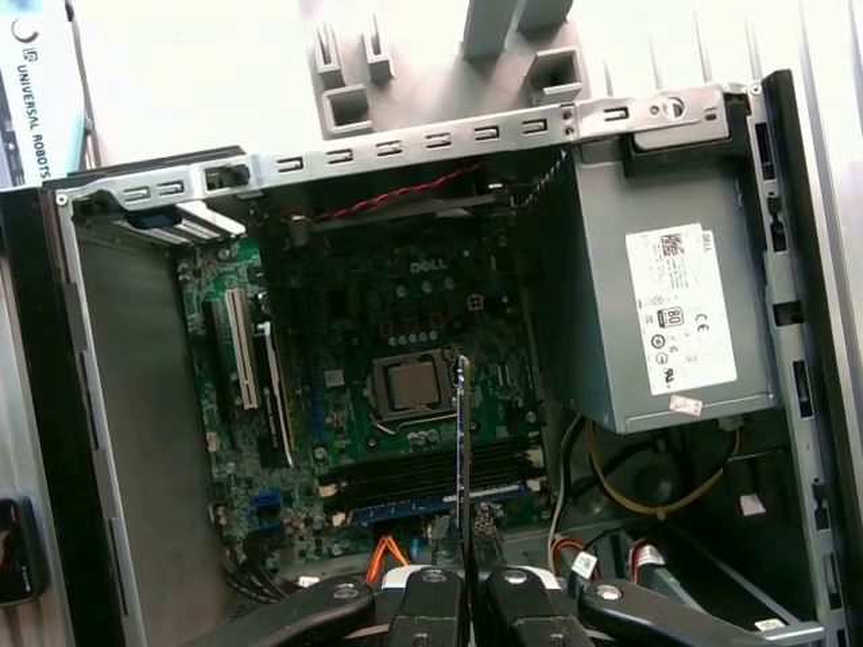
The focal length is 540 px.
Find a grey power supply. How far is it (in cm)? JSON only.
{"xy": [661, 298], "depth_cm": 25.4}
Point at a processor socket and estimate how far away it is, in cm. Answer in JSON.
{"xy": [411, 386], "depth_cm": 38.7}
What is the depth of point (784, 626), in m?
0.260
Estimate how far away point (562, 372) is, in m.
0.344
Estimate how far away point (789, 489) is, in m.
0.254
